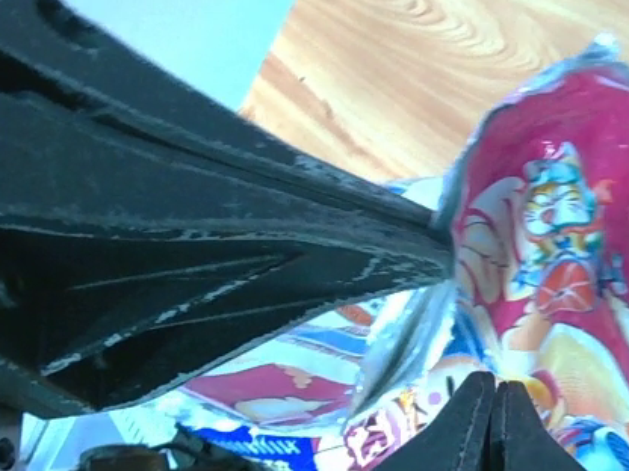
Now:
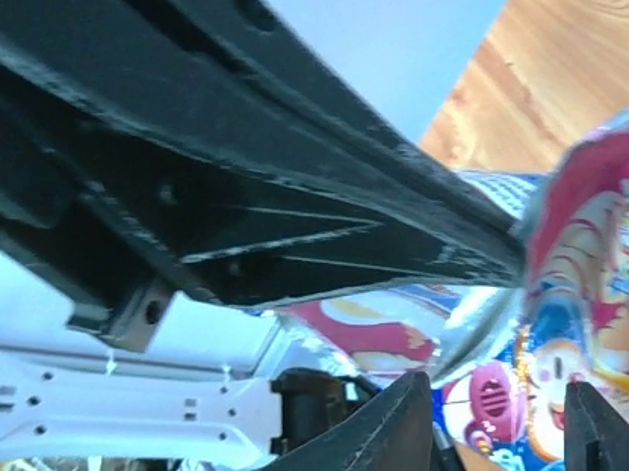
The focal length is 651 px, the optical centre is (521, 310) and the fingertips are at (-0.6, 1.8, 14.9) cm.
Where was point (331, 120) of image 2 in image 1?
[214, 145]
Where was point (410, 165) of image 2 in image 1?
[315, 178]
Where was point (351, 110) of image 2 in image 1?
[231, 129]
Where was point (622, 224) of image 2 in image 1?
[527, 210]
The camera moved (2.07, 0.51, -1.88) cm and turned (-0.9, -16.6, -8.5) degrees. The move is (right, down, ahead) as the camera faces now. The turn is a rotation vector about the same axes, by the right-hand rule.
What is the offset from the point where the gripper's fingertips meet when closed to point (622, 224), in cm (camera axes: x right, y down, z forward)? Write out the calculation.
Same point in image 1: (527, 210)
Lens distortion: small
With the camera's turn undone = (527, 210) rotated by (0.9, 16.6, 8.5) degrees = (738, 211)
Disparity in x = 738 - 622 = 116 px
Pixels from centre = 738 - 521 = 217 px
Depth = (focal length * move right - pixels from centre * move ahead) / disparity = (651 * 2.07 - 217 * (-1.88)) / 116 = (1347.57 - (-407.96)) / 116 = 1755.53 / 116 = 15.1 cm
Right of the camera = (x - centre x) * depth / focal length = (622 - 521) * 15.1 / 651 = 2.3 cm
Down from the camera = (y - centre y) * depth / focal length = (224 - 310) * 15.1 / 651 = -2.0 cm
Offset = (right, down, depth) - fingertips = (2.3, -2.0, 15.1) - (-0.6, 1.8, 14.9) = (2.9, -3.8, 0.2) cm
Would the fingertips close on that exact spot? no
